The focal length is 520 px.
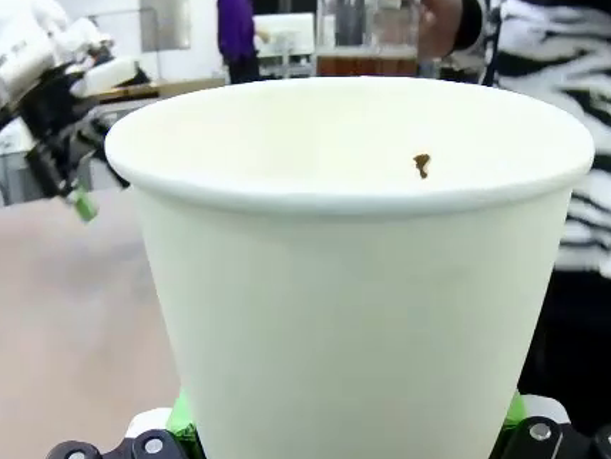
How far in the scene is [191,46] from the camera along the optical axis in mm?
6048

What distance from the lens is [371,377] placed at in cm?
6.7

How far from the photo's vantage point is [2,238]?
0.750m

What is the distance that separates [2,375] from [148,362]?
153 mm

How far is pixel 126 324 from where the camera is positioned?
52.1 centimetres

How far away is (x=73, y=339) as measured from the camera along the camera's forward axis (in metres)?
0.494

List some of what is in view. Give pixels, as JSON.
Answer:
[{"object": "cup", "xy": [349, 302]}, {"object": "jug", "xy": [368, 6]}]

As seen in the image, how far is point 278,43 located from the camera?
480.5 centimetres

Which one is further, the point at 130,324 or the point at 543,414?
the point at 130,324

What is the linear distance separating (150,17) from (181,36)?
18.15 inches

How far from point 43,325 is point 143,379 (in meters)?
0.167

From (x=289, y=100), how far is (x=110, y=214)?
0.777 meters

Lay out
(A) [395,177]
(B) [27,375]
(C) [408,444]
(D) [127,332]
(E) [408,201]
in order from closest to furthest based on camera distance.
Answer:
(E) [408,201] → (C) [408,444] → (A) [395,177] → (B) [27,375] → (D) [127,332]

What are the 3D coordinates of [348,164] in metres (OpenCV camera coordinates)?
(0.011, -0.017, 0.133)

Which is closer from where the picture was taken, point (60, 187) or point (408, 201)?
point (408, 201)

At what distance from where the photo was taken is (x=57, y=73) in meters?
0.515

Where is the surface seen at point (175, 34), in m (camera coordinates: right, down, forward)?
(-1.599, -2.380, 5.925)

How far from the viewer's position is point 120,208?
2.821ft
